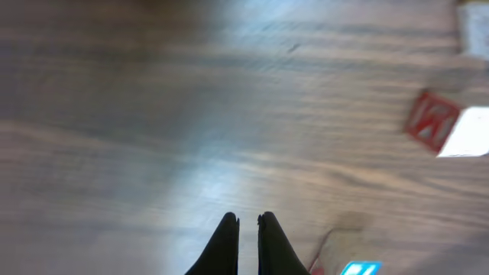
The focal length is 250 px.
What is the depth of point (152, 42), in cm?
11.7
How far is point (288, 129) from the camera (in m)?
0.152
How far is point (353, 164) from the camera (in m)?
0.173
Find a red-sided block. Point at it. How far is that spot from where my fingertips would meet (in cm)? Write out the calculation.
Where the fingertips would meet: at (242, 226), depth ≈ 9.5 cm
Red-sided block: at (435, 113), depth ≈ 14.0 cm
Forward = object depth − fingertip depth = 14.0 − 9.5 = 4.5 cm
Right of the fingertips ≈ 11.0 cm
Down from the fingertips ≈ -4.8 cm
Distance = √(forward² + right² + down²) = √(4.5² + 11.0² + (-4.8)²) = 12.8 cm
